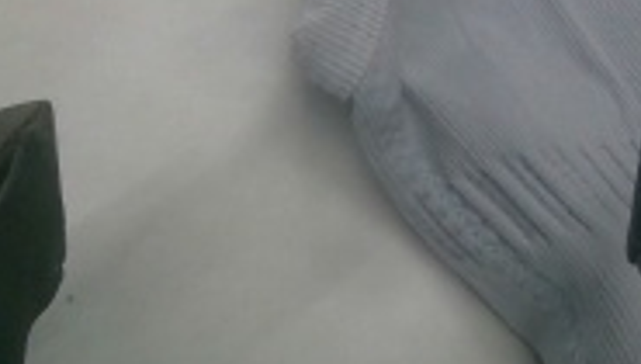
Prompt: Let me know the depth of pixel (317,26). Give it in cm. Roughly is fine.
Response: 10

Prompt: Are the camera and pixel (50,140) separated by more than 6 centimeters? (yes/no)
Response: Yes

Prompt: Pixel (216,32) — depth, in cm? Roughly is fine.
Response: 14

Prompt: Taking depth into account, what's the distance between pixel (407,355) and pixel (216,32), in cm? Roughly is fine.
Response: 7

